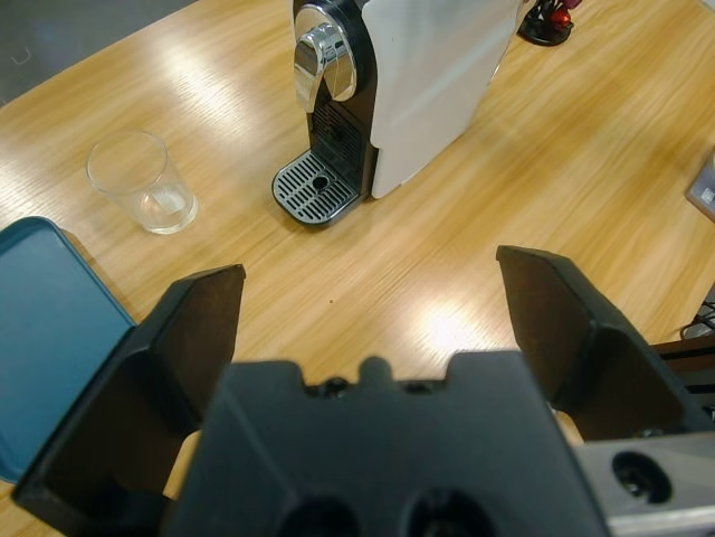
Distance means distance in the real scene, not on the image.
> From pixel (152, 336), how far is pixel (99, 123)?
483 millimeters
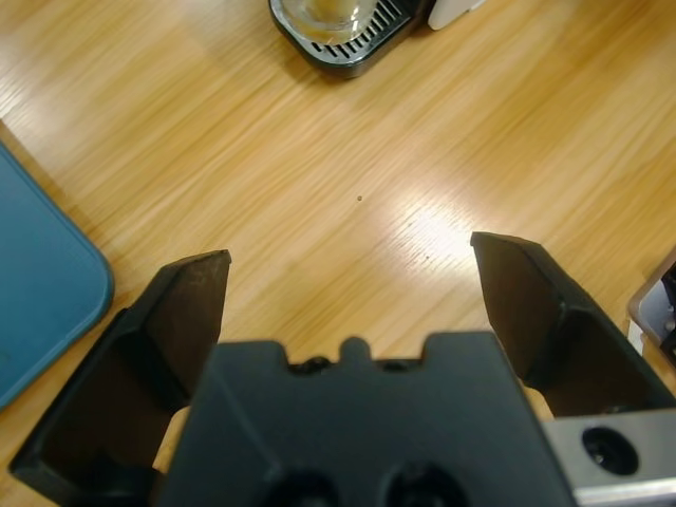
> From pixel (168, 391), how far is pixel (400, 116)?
237 millimeters
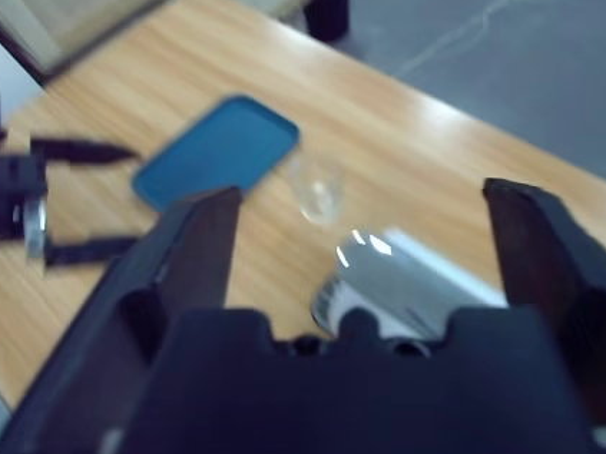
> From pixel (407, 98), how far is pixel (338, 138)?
138 millimeters
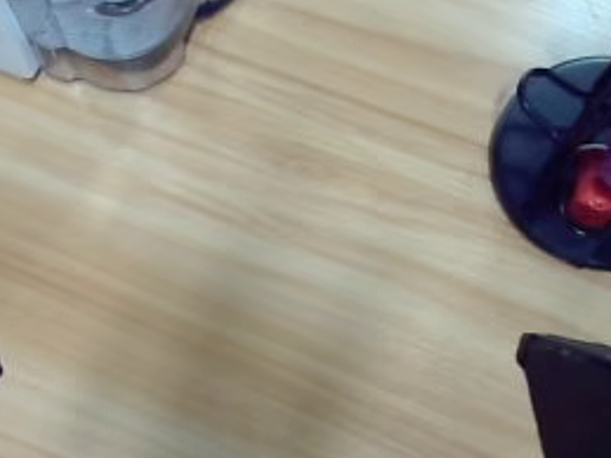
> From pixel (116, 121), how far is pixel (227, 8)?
85 millimeters
